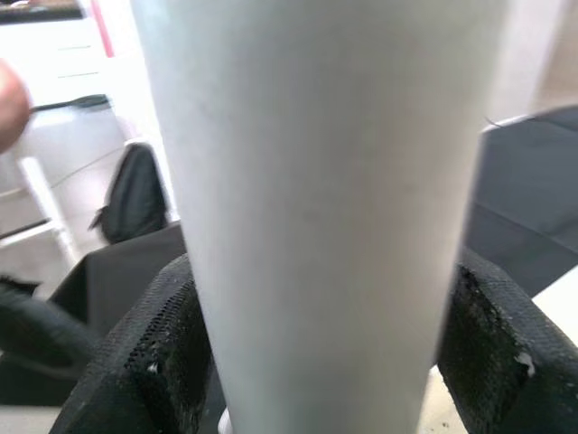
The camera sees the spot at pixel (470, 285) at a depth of 6.7 centimetres.
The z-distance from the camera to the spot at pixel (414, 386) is 6.2 centimetres.
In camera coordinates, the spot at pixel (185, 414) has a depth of 6.1 centimetres.
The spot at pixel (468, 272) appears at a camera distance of 6.9 centimetres.
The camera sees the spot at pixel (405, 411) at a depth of 6.5 centimetres.
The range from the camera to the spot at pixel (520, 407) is 5.8 centimetres.
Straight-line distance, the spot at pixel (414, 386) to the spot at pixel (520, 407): 1.6 centimetres.
